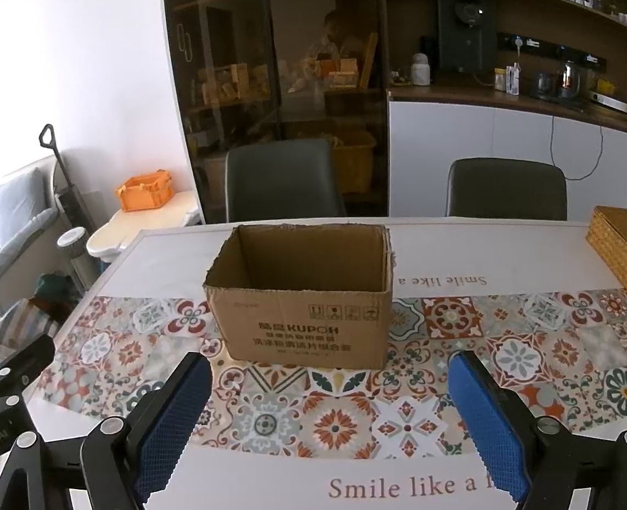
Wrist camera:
Measured from the camera, the patterned tile runner seen at (352, 415) is 15.8 in away.
Of pixel (592, 78) and pixel (283, 341), the one sitting further away is pixel (592, 78).
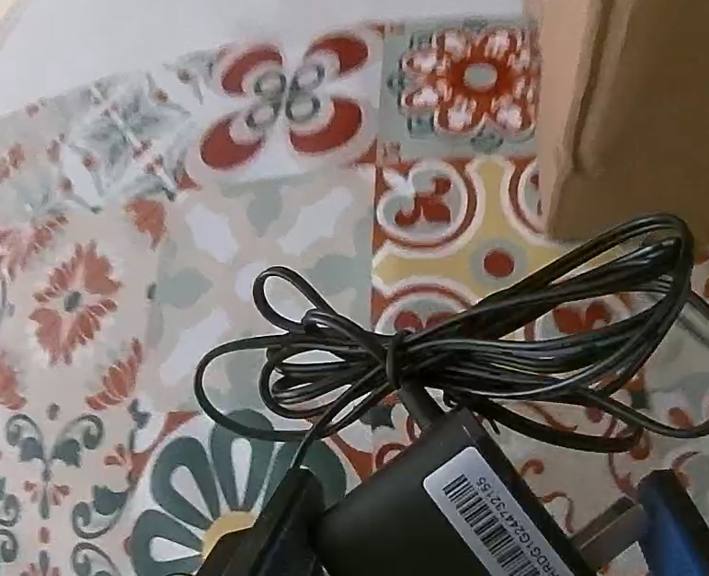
Measured from the camera, the black power adapter seen at (468, 575) is 3.4 in away.
Of pixel (383, 149) and pixel (120, 85), the one sitting further away is pixel (120, 85).
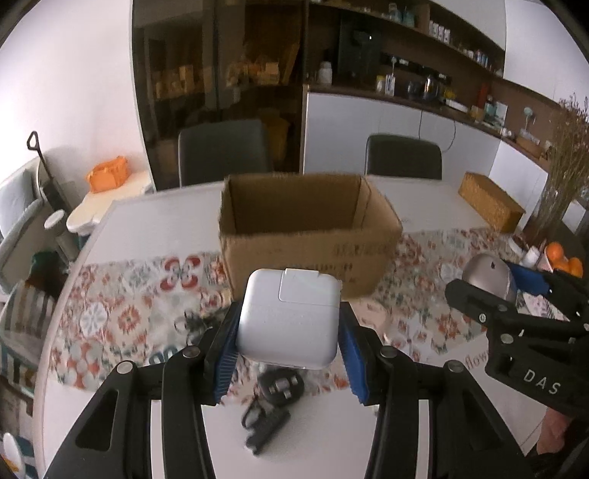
Measured from the camera, pixel (310, 116) is 39.5 in away.
Of pixel (445, 206) and pixel (304, 351), the one sitting further away is pixel (445, 206).
